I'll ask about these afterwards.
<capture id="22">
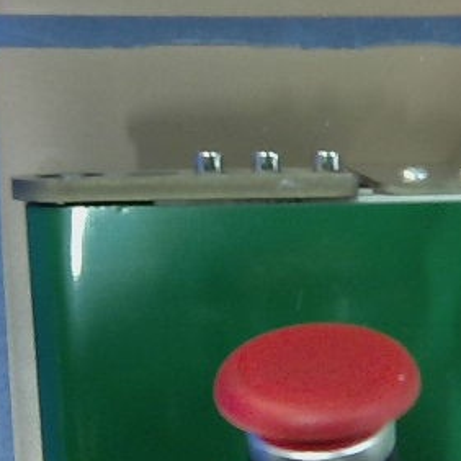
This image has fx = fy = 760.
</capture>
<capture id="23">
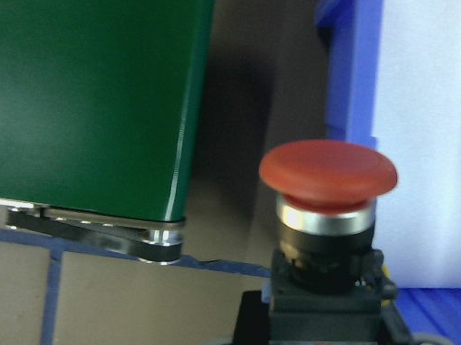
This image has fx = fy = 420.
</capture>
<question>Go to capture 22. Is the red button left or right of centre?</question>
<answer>right</answer>
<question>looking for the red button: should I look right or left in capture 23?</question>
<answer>right</answer>
